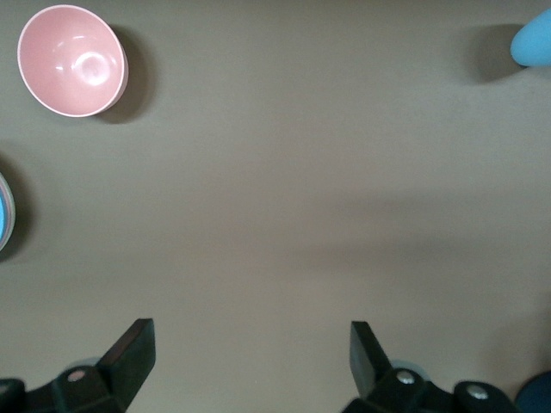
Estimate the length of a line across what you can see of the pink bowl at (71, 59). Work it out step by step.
True span ≈ 13.5 cm
Edges: (29, 89), (114, 32)
Span in pixels = sqrt((114 - 29)^2 + (89 - 32)^2) = 102 px
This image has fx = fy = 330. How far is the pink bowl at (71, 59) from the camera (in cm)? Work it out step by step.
Depth = focal length * true span / span in pixels = 330 * 13.5 / 102 = 43.7 cm
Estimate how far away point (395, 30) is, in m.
0.470
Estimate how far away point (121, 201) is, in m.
0.515
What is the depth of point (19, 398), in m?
0.098
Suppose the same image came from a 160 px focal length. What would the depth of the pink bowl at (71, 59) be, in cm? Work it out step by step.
Depth = focal length * true span / span in pixels = 160 * 13.5 / 102 = 21.2 cm
